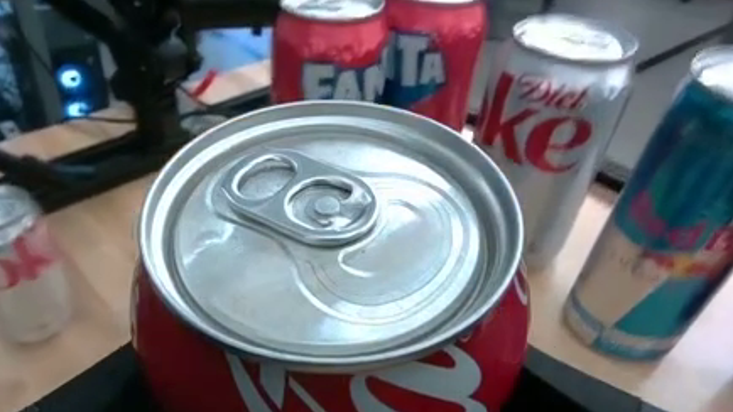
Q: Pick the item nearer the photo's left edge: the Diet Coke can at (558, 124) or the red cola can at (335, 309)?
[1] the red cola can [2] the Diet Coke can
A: 1
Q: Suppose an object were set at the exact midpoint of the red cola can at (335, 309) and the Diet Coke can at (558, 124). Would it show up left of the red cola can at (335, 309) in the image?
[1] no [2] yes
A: 1
